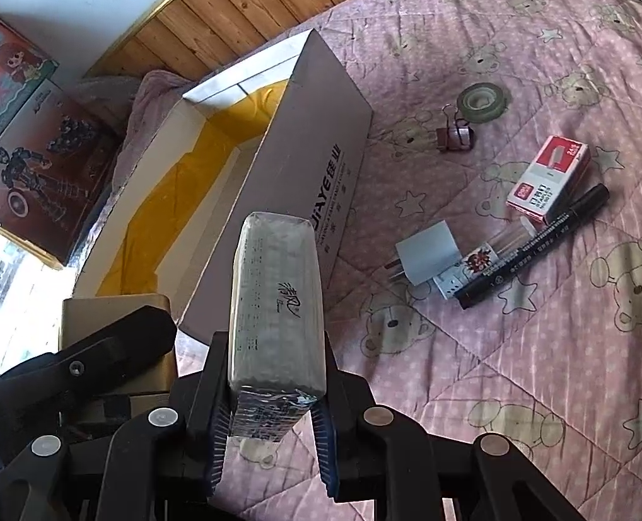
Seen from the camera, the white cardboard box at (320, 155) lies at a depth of 319 millimeters.
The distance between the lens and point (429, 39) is 425 millimeters.
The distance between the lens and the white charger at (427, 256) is 266 millimeters.
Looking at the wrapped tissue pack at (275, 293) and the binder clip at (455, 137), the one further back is the binder clip.
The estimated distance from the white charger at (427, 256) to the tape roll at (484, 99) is 176 millimeters.
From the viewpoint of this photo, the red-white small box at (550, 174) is 236 millimeters away.
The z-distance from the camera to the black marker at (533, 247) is 229 millimeters.
